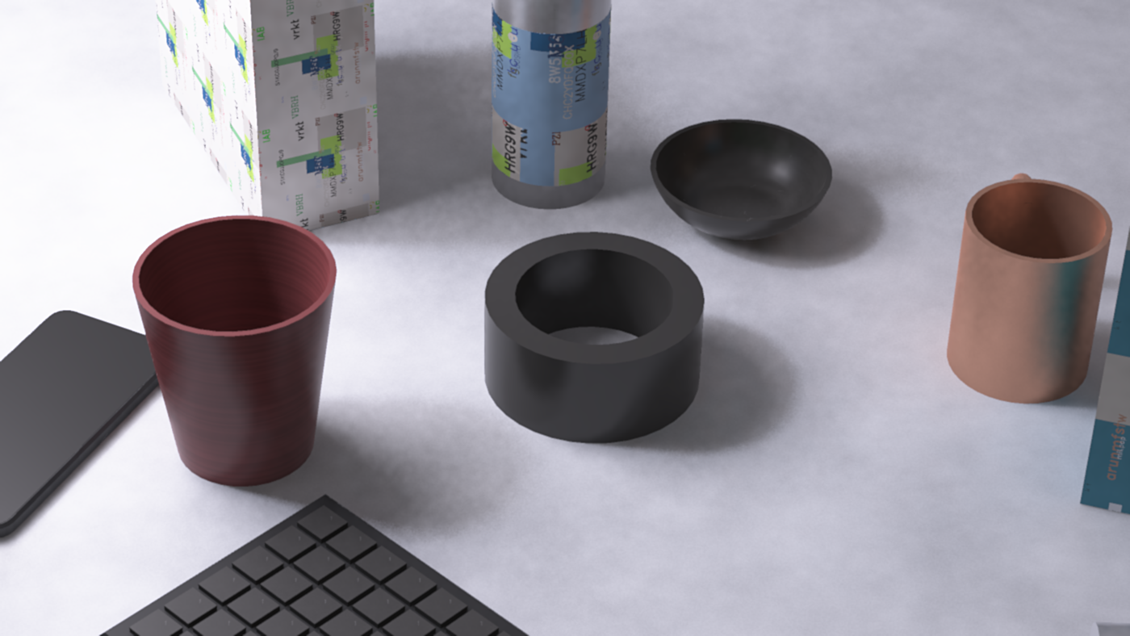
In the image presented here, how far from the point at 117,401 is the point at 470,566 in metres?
0.198

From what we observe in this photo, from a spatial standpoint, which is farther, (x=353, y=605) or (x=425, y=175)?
(x=425, y=175)

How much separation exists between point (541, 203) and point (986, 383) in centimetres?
26.4

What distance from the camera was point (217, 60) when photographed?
139.8 centimetres

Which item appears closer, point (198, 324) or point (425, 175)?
point (198, 324)

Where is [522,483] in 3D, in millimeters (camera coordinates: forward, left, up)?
(1256, 20, -77)

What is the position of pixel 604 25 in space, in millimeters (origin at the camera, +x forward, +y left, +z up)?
(1383, -20, 149)

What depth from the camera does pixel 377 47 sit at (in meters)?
1.558

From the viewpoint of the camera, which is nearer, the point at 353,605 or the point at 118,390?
the point at 353,605

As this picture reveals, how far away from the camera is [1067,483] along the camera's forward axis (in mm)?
1265

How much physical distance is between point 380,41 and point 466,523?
1.376ft

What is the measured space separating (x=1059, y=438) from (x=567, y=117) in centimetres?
30.4

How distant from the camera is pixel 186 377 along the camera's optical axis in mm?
1206

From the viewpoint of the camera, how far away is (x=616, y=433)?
1278 mm

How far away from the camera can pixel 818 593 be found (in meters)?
1.201

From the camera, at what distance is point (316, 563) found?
1.185 meters

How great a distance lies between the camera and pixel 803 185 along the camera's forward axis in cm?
143.3
